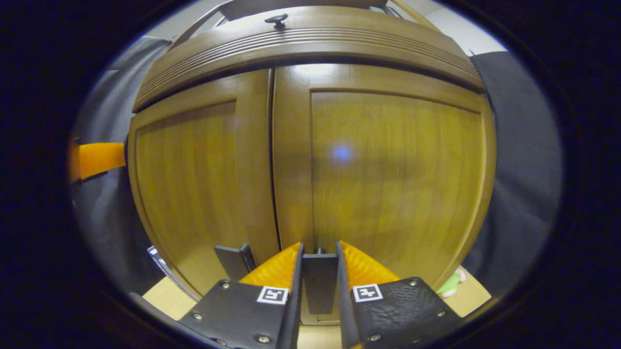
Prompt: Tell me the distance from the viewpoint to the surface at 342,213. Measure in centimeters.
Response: 13.6

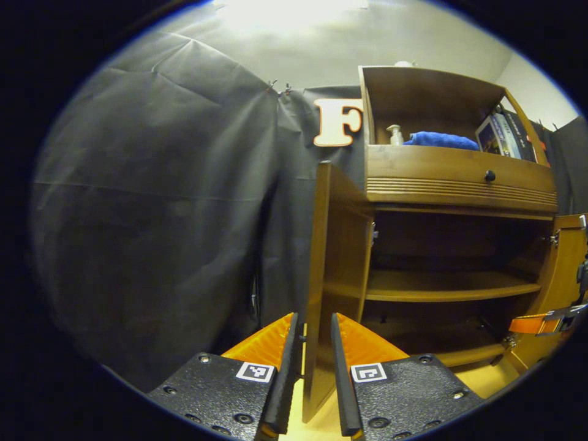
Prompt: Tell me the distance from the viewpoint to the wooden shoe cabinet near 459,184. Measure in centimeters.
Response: 28.1

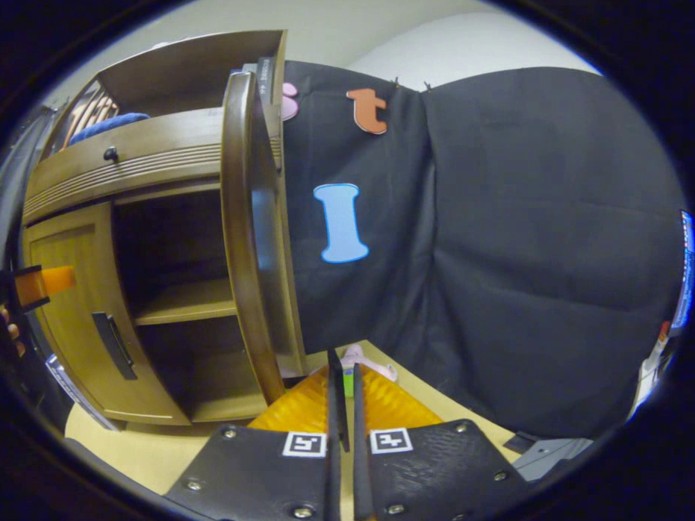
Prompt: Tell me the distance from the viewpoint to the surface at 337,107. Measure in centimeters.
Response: 78.3

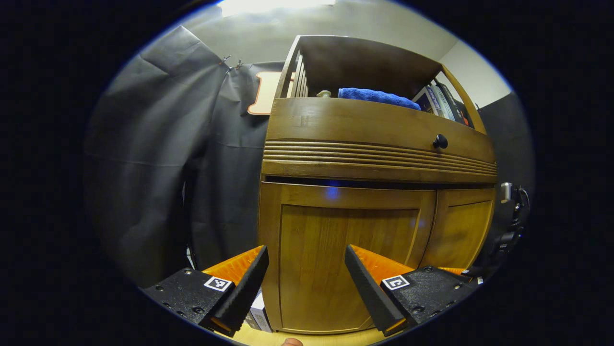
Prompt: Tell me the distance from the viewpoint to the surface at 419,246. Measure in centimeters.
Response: 17.9

